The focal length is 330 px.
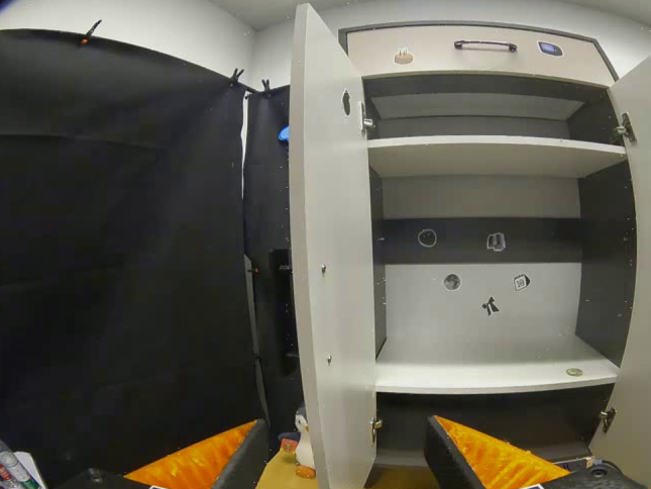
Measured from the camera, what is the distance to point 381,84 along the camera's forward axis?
54.0cm

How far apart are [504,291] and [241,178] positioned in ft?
3.189

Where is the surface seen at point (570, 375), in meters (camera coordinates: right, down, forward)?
(0.419, 0.241, 0.389)

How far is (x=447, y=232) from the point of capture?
721 millimetres

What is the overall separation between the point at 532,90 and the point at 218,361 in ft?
4.010

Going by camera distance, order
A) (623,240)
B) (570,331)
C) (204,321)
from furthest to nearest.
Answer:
(204,321)
(570,331)
(623,240)

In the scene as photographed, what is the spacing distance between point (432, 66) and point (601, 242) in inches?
20.55

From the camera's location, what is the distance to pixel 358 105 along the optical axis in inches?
18.05

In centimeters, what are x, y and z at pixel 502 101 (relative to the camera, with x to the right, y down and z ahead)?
(37.1, -36.9, 56.4)

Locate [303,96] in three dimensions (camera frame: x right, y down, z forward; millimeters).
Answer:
(-22, -152, 263)

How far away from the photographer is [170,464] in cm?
8.5

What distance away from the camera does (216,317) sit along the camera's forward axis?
39.75 inches

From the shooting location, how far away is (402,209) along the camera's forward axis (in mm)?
755

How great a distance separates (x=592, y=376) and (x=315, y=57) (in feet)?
2.168

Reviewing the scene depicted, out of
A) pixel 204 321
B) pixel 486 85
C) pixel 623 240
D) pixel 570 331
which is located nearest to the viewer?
pixel 623 240

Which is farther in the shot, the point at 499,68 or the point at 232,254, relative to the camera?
the point at 232,254

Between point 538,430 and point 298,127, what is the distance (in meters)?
0.725

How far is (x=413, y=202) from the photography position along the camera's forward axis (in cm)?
74.7

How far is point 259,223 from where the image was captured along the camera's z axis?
1.194 meters

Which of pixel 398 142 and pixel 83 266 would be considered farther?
pixel 83 266

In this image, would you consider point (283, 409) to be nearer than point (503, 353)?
No

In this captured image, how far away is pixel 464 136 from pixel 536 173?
295 mm

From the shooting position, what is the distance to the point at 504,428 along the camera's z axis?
486 mm
